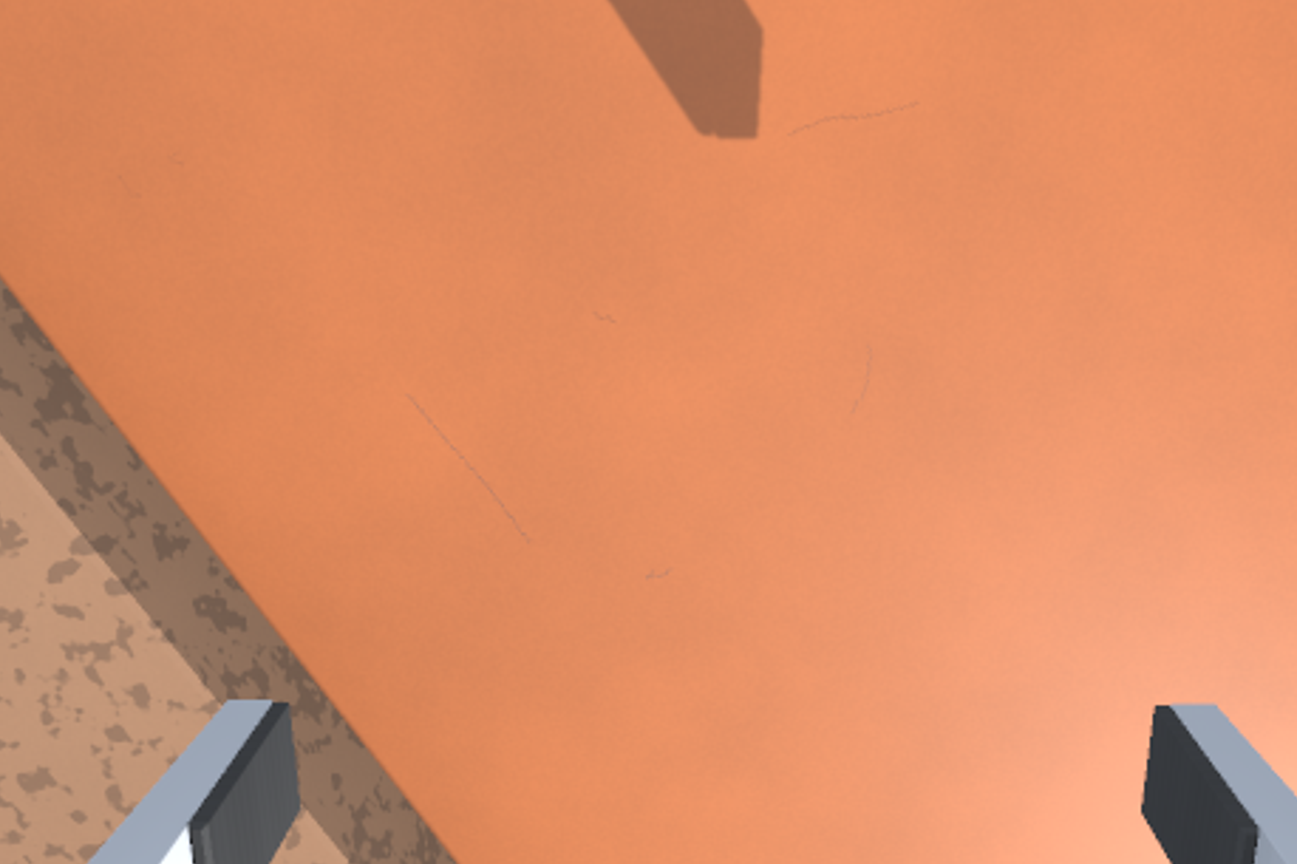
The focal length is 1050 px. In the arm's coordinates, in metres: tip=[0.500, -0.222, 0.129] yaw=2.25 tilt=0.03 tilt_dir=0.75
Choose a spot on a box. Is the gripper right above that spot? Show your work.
Box: pixel (63, 695)
Spot straight below the gripper: (718, 576)
Error right in the image ≈ -0.090 m
Error up in the image ≈ -0.007 m
Image right, in the arm's axes = (cos(yaw), sin(yaw)) = (cos(2.25), sin(2.25)) = (-0.628, 0.778)
Image up, in the arm's axes = (-sin(yaw), cos(yaw)) = (-0.778, -0.628)
Move = error right · image right + error up · image up = -0.090 · (-0.628, 0.778) + (-0.007) · (-0.778, -0.628) = (0.062, -0.066) m
New position = tip + move = (0.500, -0.222) + (0.062, -0.066) = (0.562, -0.288) m
Length of the move = √(0.062² + (-0.066)²) = 0.091 m
Lined up (within 0.02 m)? 0.091 ≥ 0.02, so no
